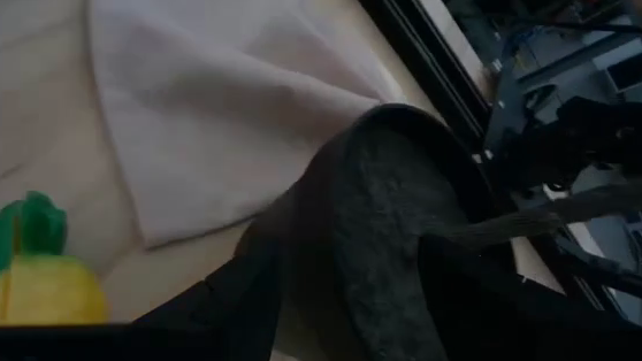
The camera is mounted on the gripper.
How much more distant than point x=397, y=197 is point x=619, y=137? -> Roughly 16.9 centimeters.
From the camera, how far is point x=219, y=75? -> Roughly 19.3 centimeters.
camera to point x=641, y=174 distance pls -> Roughly 30.8 centimeters.
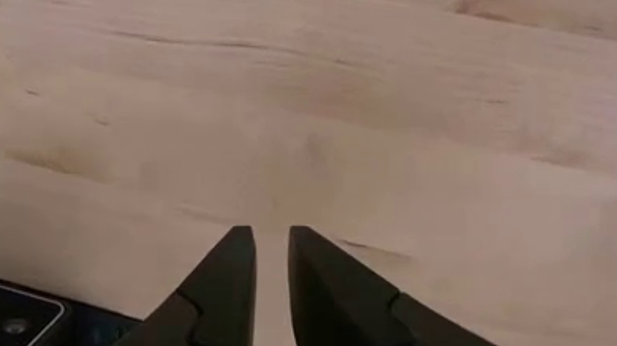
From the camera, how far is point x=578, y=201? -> Roughly 20.4 centimeters.
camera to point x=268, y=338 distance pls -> Roughly 21.7 centimeters.
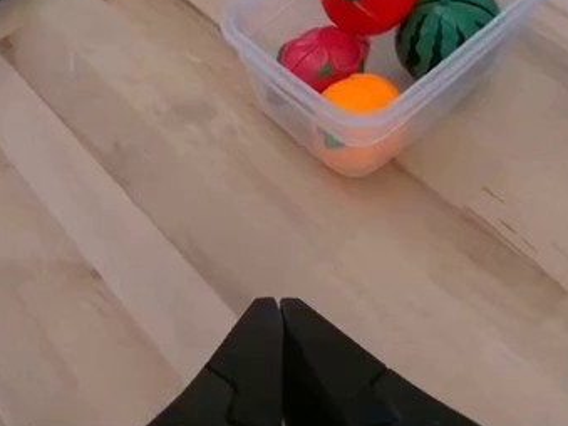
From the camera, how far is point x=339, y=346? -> Roughly 8.3 centimeters.
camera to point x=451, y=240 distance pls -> Roughly 32.2 centimeters.
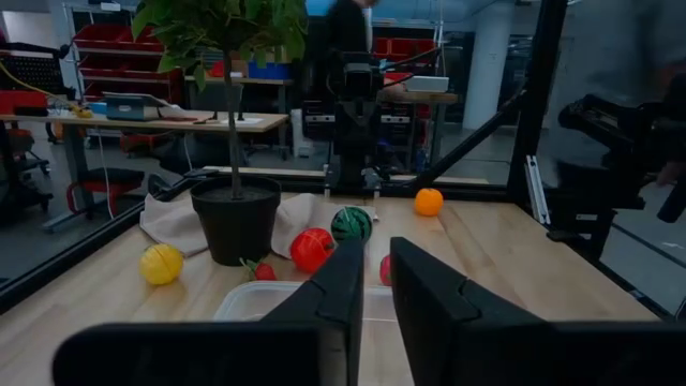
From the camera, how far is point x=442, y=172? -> Roughly 75.2 centimeters.
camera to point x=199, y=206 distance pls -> Roughly 43.7 centimeters.
